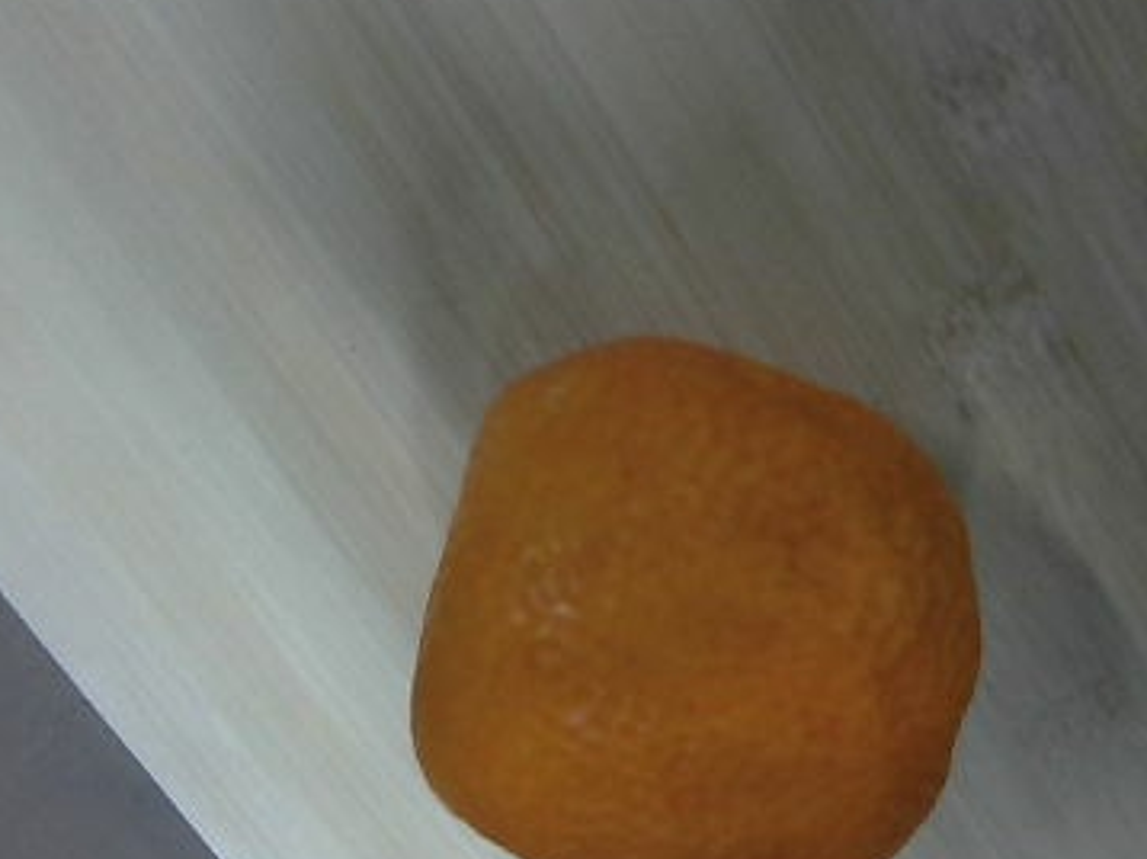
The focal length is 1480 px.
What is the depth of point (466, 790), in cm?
18.3
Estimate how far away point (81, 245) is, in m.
0.221
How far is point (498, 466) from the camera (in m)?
0.197
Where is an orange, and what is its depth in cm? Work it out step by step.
Position in the image: (696, 668)
Endpoints: (444, 559), (961, 707)
Size in the image = sqrt((961 - 444)^2 + (707 - 559)^2) = 538 px
True size: about 6.7 cm
Depth = focal length * true size / size in the image = 1480 * 6.7 / 538 = 18.4 cm
